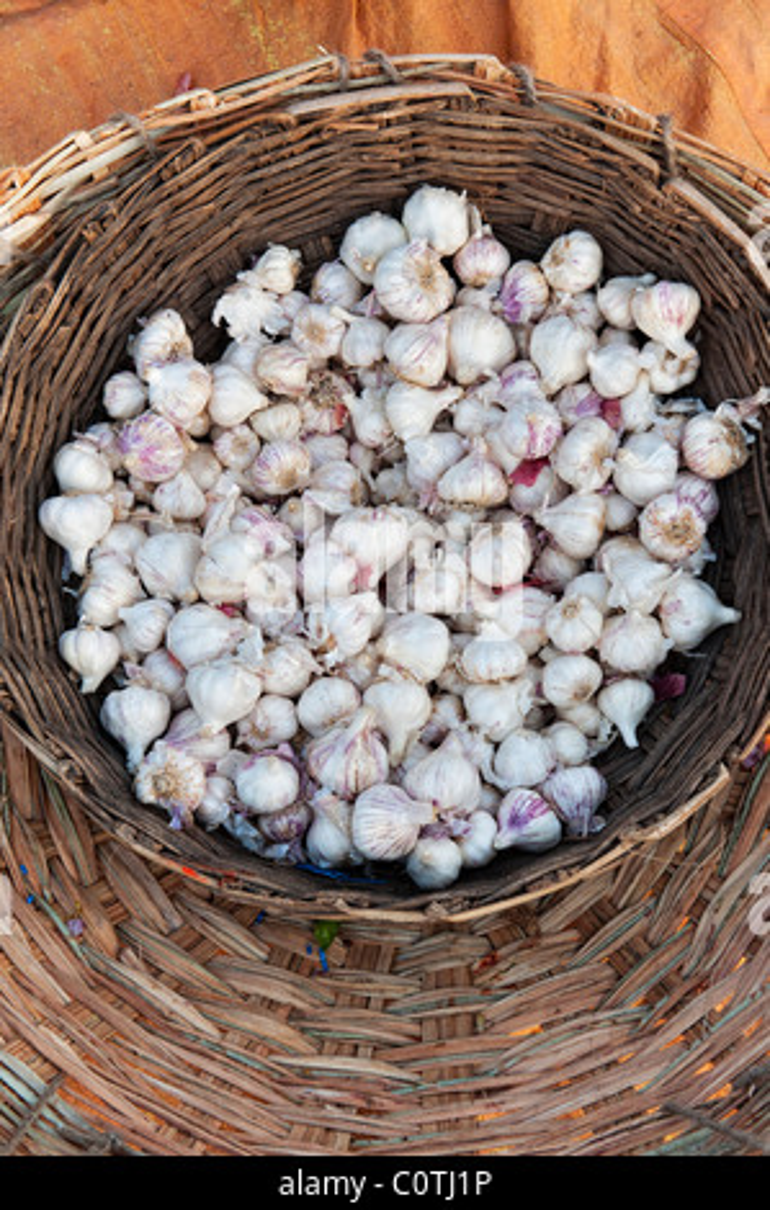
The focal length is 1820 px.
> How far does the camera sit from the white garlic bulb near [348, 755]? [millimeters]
992
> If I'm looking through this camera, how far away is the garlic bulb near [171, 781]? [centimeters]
99.6
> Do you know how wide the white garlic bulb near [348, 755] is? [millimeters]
43
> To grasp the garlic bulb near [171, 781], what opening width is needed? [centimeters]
4.0
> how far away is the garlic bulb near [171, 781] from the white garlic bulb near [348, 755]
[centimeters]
9.8
